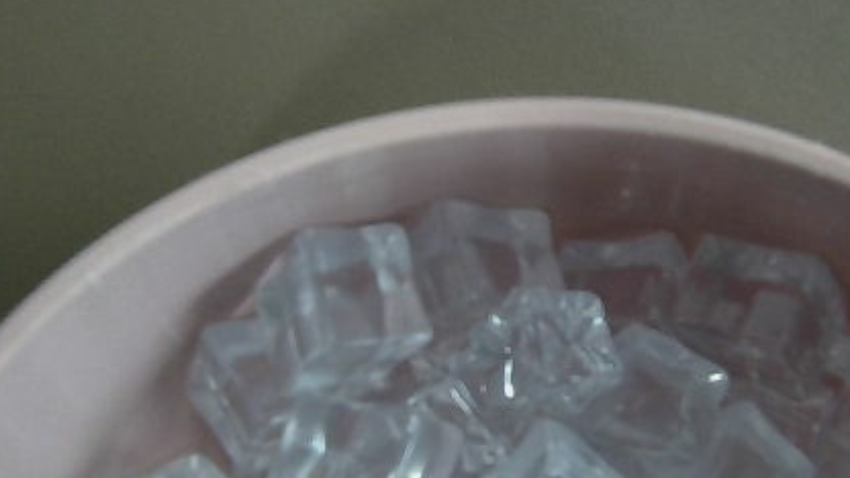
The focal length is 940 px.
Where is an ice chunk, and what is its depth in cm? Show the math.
Position in the image: (344, 309)
Opposite edges: (269, 322), (413, 284)
Size in pixels = sqrt((413 - 269)^2 + (322 - 284)^2) = 149 px
Actual size: about 2.5 cm
Depth = focal length * actual size / size in pixels = 940 * 2.5 / 149 = 15.8 cm
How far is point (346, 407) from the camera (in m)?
0.156
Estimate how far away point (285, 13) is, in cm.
20.5
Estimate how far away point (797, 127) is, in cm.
21.3
